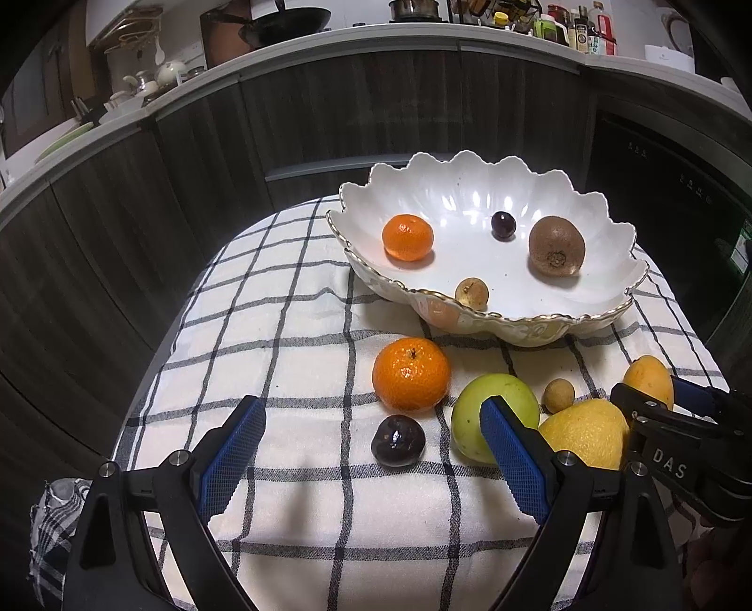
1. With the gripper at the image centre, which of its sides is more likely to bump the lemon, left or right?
right
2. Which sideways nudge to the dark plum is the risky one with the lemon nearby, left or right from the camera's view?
right
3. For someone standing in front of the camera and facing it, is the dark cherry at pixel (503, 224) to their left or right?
left
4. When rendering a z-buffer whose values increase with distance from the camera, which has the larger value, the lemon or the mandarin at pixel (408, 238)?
the mandarin
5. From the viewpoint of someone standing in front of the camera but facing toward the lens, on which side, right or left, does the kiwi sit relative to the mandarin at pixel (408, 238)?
left
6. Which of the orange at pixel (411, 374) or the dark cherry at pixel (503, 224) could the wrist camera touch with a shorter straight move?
the orange
